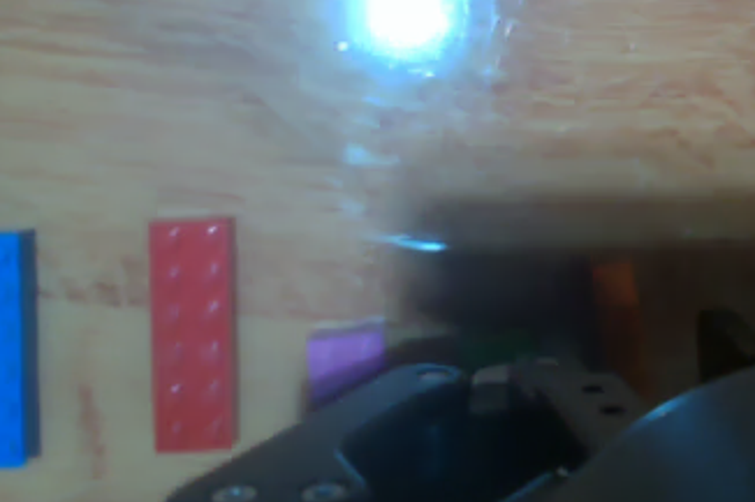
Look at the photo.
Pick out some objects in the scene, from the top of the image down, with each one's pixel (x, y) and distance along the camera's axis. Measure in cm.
- red lego brick: [193, 318], 22.0 cm
- purple lego brick: [339, 359], 22.1 cm

